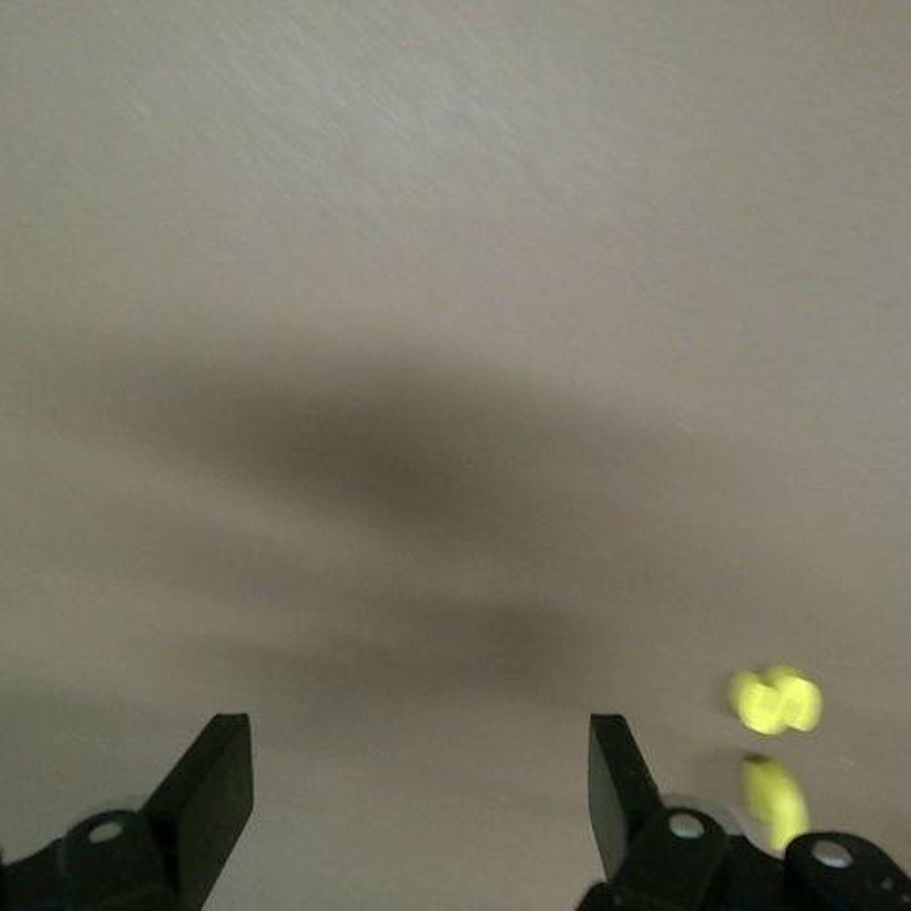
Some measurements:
<question>how far is the hand from the yellow toy letters at (775, 701) at the finger tips
(Unit: cm) No need to be exact. Digits only.</question>
<answer>14</answer>
